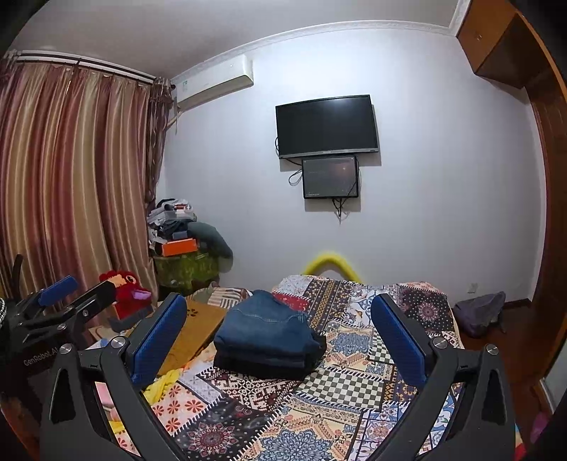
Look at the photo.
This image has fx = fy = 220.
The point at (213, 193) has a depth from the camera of 6.3 feet.
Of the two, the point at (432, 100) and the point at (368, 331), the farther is the point at (432, 100).
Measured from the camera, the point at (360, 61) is 4.0 feet away.
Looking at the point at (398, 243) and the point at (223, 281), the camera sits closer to the point at (398, 243).
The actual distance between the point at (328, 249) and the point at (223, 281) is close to 3.4 feet.
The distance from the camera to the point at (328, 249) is 5.3 feet.
